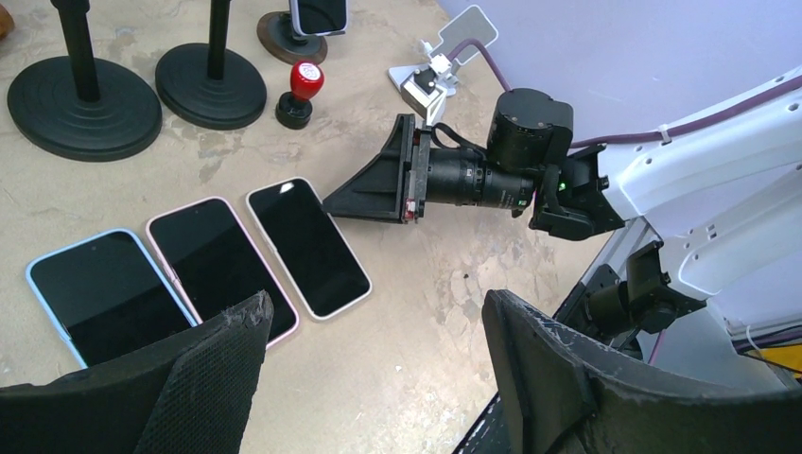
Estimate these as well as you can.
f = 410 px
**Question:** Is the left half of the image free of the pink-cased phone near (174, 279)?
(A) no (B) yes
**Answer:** A

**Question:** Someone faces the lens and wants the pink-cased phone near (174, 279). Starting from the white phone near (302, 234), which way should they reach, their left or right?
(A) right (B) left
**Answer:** A

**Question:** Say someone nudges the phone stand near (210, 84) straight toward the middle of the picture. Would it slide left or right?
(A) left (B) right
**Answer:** B

